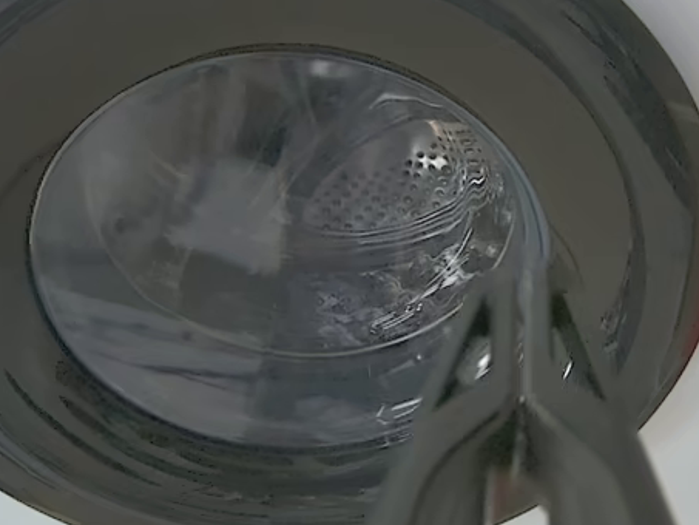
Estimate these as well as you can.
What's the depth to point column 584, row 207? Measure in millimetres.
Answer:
Approximately 421 millimetres.
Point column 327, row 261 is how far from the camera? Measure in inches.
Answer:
Approximately 20.5 inches.
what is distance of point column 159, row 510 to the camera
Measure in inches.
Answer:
Approximately 22.6 inches.
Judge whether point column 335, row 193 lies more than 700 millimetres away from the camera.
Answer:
No.
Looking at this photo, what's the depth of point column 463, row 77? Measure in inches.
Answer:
Approximately 14.8 inches.
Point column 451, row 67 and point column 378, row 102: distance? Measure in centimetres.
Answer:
Approximately 7.4 centimetres.
